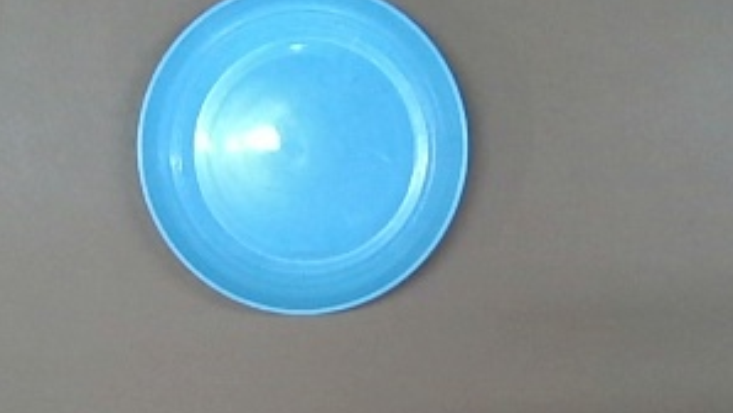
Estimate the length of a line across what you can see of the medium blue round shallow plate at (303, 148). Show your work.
Real size ≈ 20.2 cm
Opposite edges: (136, 147), (468, 147)
Size in the image = 468 - 136 = 332 px
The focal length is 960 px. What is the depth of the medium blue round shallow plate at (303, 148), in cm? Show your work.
Depth = focal length · real size / size in the image = 960 · 20.2 / 332 = 58.4 cm
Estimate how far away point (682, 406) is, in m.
0.608
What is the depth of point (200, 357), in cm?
61.3
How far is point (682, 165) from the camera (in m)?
0.592
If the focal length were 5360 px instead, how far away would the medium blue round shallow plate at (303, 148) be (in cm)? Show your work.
Depth = focal length · real size / size in the image = 5360 · 20.2 / 332 = 326.1 cm
